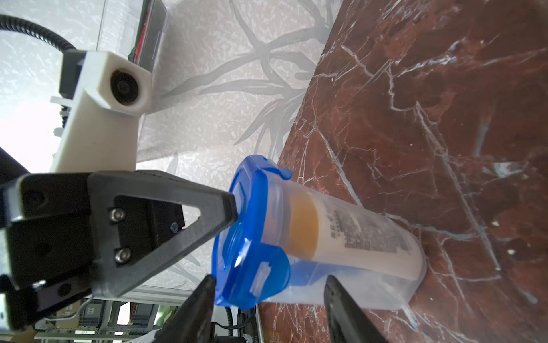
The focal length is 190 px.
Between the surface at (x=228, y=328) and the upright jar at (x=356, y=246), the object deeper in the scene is the surface at (x=228, y=328).
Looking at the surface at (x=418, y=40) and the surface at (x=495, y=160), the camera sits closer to the surface at (x=495, y=160).
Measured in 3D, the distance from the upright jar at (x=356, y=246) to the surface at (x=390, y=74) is 21 centimeters.
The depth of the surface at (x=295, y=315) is 27 centimeters.
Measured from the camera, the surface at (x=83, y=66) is 12 centimeters away.
